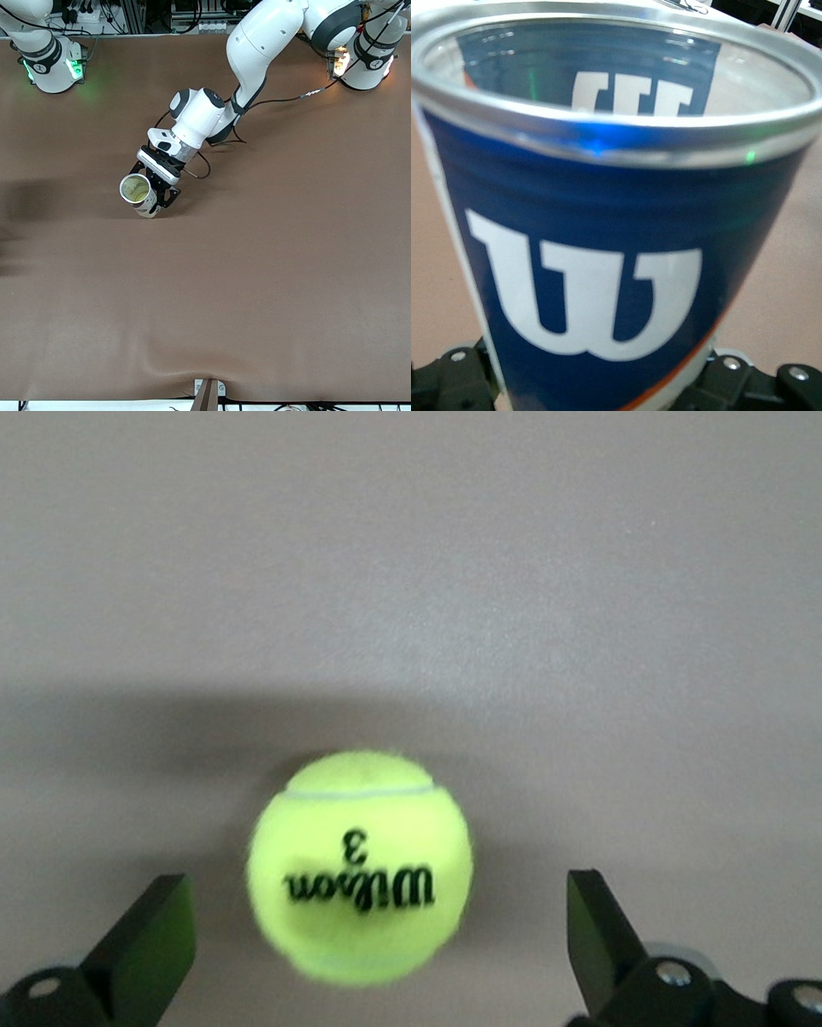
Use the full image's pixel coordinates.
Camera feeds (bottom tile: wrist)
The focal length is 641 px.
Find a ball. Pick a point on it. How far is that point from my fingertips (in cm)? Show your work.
Where the fingertips would meet: pixel (381, 892), depth ≈ 16.4 cm
Ball: pixel (362, 867), depth ≈ 16.8 cm
Forward = object depth − fingertip depth = 16.8 − 16.4 = 0.4 cm
Right of the fingertips ≈ -0.5 cm
Down from the fingertips ≈ -0.5 cm
Distance = √(forward² + right² + down²) = √(0.4² + (-0.5)² + (-0.5)²) = 0.8 cm
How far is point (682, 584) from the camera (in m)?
0.241
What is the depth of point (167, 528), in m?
0.227
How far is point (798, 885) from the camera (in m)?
0.240
